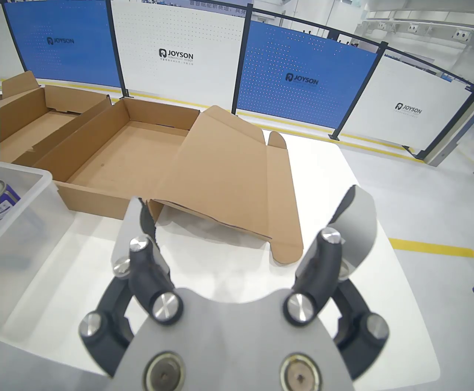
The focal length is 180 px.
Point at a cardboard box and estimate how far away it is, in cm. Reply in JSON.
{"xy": [217, 171], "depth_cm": 34.6}
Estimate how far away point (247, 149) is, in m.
0.452
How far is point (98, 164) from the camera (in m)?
0.372
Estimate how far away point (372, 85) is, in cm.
200.0
